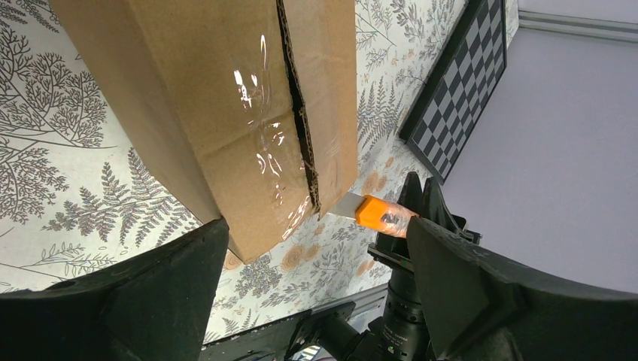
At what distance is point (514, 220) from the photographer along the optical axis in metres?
0.74

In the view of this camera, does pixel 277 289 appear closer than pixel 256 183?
No

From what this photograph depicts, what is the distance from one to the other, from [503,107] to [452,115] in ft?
0.88

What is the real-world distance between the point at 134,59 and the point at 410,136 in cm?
44.3

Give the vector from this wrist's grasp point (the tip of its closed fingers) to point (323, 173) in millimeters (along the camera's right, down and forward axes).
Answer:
(4, -25, 32)

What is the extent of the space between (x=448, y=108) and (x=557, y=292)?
0.57m

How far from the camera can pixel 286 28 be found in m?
0.13

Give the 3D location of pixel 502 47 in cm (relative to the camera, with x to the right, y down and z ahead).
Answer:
(37.9, -28.3, 66.6)

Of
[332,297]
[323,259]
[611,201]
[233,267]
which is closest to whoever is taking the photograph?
[233,267]

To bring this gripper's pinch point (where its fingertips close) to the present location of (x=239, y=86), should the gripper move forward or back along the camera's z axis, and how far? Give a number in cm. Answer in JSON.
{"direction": "back", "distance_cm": 1.9}

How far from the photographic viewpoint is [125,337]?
7.4 centimetres

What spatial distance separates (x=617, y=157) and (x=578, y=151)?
0.207 feet

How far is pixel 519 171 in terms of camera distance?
2.447 feet

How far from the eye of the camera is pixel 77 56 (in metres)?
0.17

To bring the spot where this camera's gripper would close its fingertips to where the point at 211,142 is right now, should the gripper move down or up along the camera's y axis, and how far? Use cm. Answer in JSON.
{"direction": "up", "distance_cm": 3.6}

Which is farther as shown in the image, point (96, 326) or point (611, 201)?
point (611, 201)

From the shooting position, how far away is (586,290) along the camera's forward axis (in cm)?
6.5

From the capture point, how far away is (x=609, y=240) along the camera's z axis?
645 mm

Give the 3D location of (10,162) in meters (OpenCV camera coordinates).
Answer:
(-0.168, -0.011, 0.174)

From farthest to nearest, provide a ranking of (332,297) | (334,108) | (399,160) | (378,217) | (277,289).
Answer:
(332,297), (399,160), (277,289), (378,217), (334,108)

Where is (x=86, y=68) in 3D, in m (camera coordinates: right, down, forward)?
(-0.132, -0.065, 0.180)

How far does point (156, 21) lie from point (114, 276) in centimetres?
7.8

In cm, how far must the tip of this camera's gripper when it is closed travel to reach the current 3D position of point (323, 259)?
37.3

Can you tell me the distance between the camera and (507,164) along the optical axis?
2.499 feet

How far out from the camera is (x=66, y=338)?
0.06m

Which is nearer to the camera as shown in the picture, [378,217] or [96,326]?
[96,326]

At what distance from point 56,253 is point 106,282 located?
18.4 centimetres
